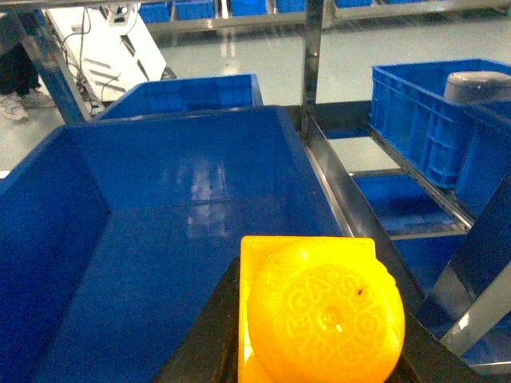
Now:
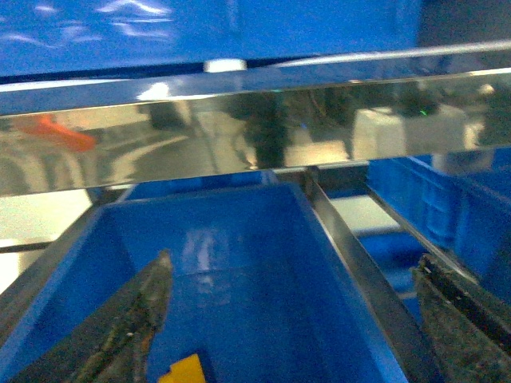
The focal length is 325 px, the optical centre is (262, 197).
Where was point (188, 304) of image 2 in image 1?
[161, 236]
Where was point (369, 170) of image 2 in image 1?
[371, 106]
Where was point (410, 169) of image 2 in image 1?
[417, 102]
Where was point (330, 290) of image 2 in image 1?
[308, 218]
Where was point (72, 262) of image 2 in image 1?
[18, 180]
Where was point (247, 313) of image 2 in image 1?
[224, 248]
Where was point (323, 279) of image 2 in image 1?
[302, 208]
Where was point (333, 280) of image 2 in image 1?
[310, 206]
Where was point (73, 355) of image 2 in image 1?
on the gripper
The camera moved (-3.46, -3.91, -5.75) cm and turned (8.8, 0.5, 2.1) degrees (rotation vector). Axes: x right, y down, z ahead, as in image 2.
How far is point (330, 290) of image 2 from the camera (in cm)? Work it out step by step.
Match in image 1: (308, 218)
Lens distortion: small
Corrected for the turn = (308, 218) rotated by (-8.8, -0.5, -2.1) degrees = (308, 267)
Disparity in y = 267 - 290 = -23 px
Pixels from centre = 267 - 197 = 70 px
Depth = (focal length * move down - pixels from centre * move ahead) / disparity = (325 * (-3.91) - 70 * (-5.75)) / (-23) = (-1270.75 - (-402.5)) / (-23) = -868.25 / (-23) = 37.8 cm
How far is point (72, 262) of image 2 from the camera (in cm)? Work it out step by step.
Match in image 1: (18, 180)
Lens distortion: small
Corrected for the turn = (18, 180) rotated by (-8.8, -0.5, -2.1) degrees = (13, 239)
Disparity in x = 13 - 72 = -59 px
Pixels from centre = 13 - 262 = -249 px
Depth = (focal length * move right - pixels from centre * move ahead) / disparity = (325 * (-3.46) - (-249) * (-5.75)) / (-59) = (-1124.5 - 1431.75) / (-59) = -2556.25 / (-59) = 43.3 cm
